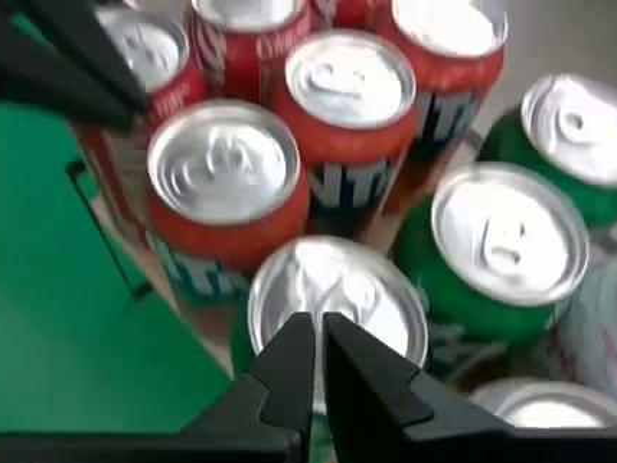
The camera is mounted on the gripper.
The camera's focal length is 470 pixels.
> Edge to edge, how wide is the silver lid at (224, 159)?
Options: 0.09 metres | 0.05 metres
0.05 metres
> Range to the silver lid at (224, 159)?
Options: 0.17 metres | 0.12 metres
0.17 metres
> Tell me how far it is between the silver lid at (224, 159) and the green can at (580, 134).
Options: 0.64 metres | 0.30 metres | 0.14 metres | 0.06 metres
0.14 metres
